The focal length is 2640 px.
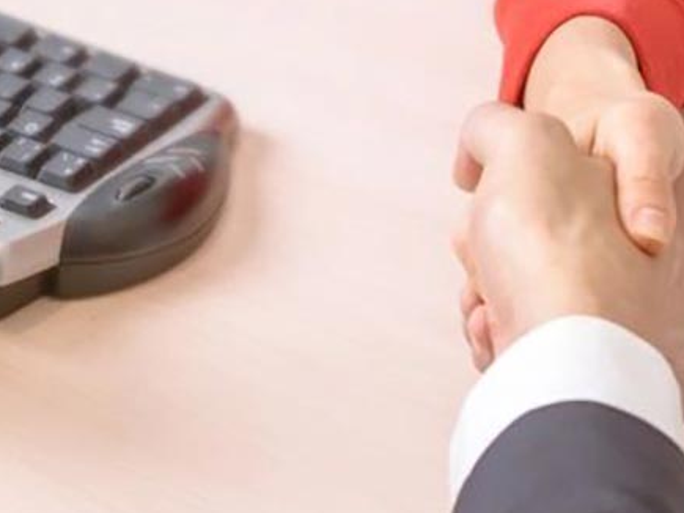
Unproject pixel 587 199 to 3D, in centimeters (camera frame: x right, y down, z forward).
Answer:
(9, -2, 94)

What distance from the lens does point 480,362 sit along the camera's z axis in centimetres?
94

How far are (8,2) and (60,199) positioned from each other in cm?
19

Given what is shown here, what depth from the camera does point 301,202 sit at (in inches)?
40.7

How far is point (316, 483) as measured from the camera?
0.90m

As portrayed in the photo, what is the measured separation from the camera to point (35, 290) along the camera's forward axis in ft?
3.20

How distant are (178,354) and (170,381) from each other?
2 cm

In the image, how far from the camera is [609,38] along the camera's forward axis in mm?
1057

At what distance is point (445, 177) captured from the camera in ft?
3.46

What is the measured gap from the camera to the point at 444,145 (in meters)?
1.07

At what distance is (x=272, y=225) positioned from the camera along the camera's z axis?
1.02 m

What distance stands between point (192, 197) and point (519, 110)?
13 centimetres

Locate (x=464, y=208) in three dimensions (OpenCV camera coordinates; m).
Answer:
(0.05, -0.02, 1.03)

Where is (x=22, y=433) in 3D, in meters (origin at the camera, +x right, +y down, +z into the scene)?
(-0.11, 0.06, 0.92)

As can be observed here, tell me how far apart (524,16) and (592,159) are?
121 mm

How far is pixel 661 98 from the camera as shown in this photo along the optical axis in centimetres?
103
